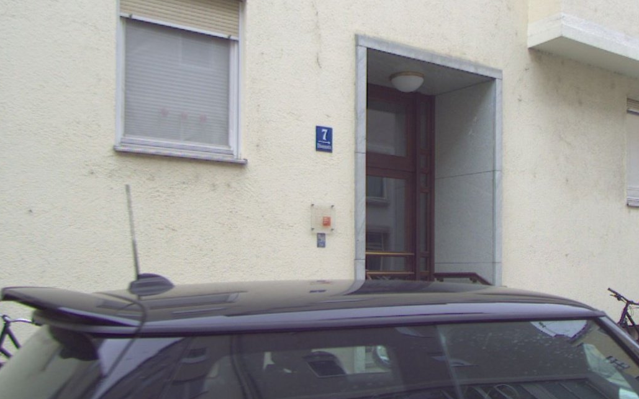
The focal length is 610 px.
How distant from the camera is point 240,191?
19.2 ft

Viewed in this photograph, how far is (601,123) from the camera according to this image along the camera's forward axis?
8.82 m

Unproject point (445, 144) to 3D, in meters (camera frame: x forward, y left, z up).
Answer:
(8.06, -1.64, 0.69)

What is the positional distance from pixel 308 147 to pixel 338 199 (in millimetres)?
599

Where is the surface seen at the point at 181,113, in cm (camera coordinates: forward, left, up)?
(580, 129, 76)

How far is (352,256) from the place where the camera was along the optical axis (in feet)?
21.0

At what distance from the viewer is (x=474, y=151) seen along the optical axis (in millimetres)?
7715

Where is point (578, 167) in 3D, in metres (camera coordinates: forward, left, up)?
(8.47, -3.56, 0.42)

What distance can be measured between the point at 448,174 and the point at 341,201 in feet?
7.08

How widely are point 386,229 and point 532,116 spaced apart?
2.55m

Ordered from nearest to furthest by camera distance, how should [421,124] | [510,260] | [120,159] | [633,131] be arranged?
[120,159], [510,260], [421,124], [633,131]

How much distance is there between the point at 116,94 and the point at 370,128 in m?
4.92

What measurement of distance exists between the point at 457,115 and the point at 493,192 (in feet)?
3.65

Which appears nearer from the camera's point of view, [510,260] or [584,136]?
[510,260]

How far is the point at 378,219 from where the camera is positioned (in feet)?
30.8

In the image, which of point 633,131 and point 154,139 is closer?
point 154,139

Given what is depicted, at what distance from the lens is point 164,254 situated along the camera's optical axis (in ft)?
17.8

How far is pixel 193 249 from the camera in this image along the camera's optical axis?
5556 mm

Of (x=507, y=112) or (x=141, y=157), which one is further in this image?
(x=507, y=112)

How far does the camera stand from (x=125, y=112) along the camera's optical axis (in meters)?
5.55

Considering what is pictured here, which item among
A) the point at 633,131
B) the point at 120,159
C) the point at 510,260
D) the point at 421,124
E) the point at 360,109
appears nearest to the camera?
the point at 120,159

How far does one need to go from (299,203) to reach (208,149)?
3.35 ft

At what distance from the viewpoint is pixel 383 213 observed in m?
9.31
